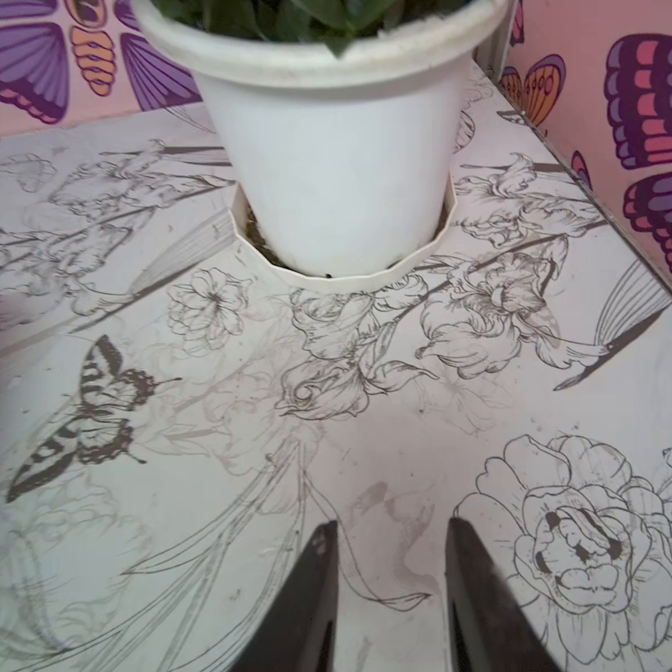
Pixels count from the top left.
<question>What is the distance that the fingertips are from the white pot near (335, 131) (cm)?</question>
<answer>Roughly 14.6cm.</answer>
